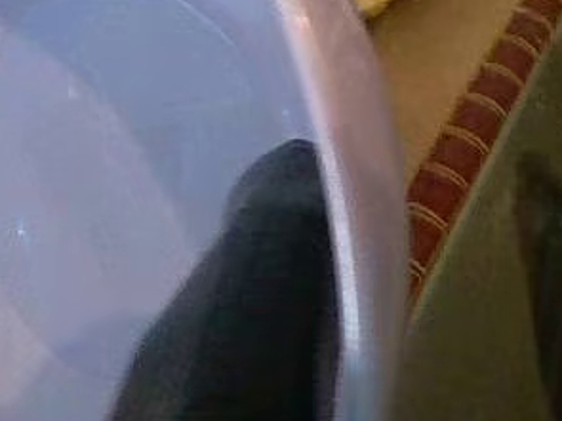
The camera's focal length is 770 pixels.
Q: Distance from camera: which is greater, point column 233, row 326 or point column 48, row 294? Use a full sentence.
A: When point column 233, row 326 and point column 48, row 294 are compared by camera distance, the farther is point column 48, row 294.
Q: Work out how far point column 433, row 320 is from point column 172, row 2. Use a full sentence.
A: Point column 433, row 320 and point column 172, row 2 sit about 14.9 centimeters from each other.
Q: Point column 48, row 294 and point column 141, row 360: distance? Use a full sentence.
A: The distance separating point column 48, row 294 and point column 141, row 360 is roughly 8.8 centimeters.
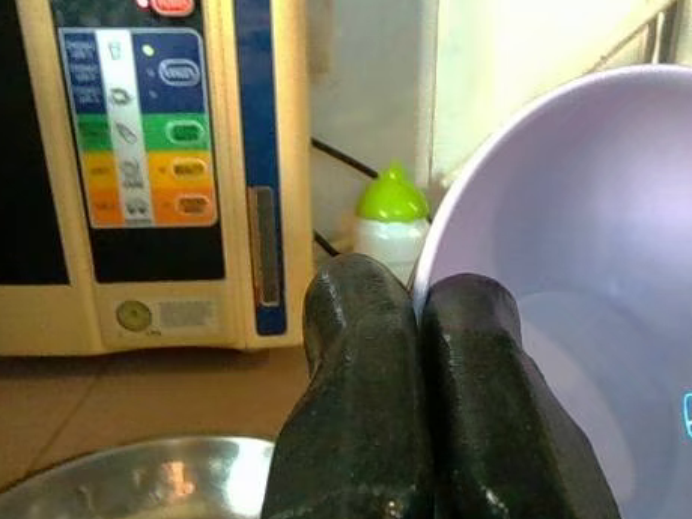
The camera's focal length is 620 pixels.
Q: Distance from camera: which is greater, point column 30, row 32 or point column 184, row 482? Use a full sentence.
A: When point column 30, row 32 and point column 184, row 482 are compared by camera distance, the farther is point column 30, row 32.
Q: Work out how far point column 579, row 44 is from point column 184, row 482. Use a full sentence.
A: Point column 579, row 44 and point column 184, row 482 sit about 42.5 centimeters from each other.
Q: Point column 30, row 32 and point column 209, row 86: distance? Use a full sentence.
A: The distance separating point column 30, row 32 and point column 209, row 86 is roughly 8.6 centimeters.
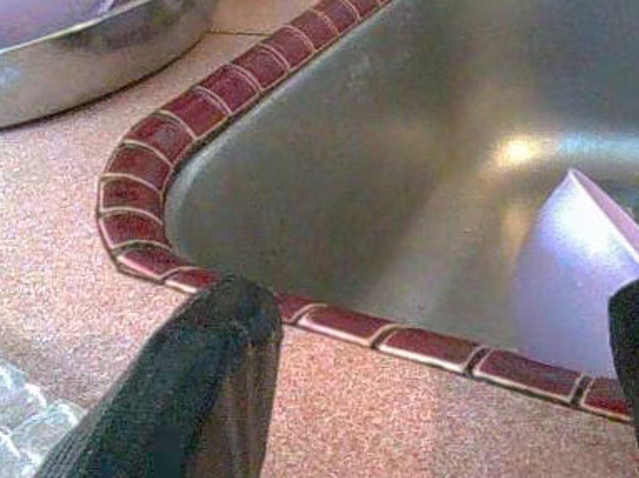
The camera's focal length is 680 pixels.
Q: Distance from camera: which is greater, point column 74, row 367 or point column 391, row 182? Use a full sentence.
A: When point column 74, row 367 and point column 391, row 182 are compared by camera distance, the farther is point column 391, row 182.
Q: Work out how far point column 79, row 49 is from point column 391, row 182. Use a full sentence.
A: Point column 79, row 49 and point column 391, row 182 sit about 16.5 centimeters from each other.
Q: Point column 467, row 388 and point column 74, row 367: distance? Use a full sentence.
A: The distance separating point column 467, row 388 and point column 74, row 367 is roughly 8.4 centimeters.
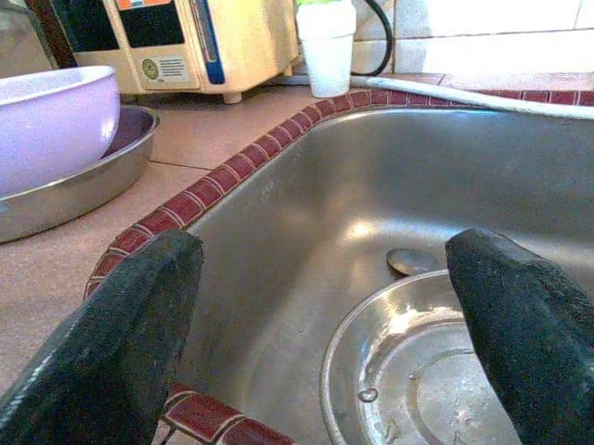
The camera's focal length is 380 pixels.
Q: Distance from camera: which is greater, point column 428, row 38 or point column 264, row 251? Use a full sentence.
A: When point column 428, row 38 and point column 264, row 251 are compared by camera distance, the farther is point column 428, row 38.
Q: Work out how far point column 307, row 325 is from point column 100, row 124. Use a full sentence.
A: Point column 307, row 325 and point column 100, row 124 sit about 21.4 centimeters from each other.
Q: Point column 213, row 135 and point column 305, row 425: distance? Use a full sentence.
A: The distance separating point column 213, row 135 and point column 305, row 425 is roughly 23.0 centimeters.
